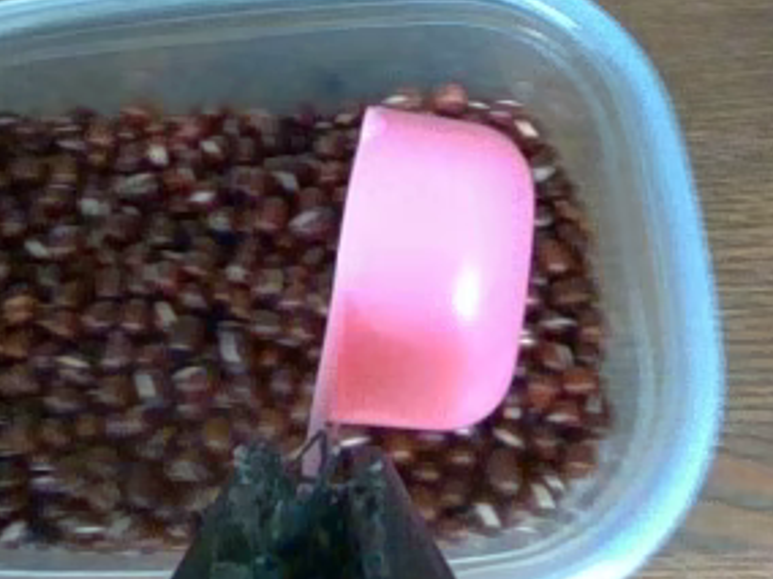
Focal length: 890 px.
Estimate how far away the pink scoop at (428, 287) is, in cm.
11.6
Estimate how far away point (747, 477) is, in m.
0.194
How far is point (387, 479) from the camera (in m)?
0.084
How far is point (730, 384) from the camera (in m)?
0.202
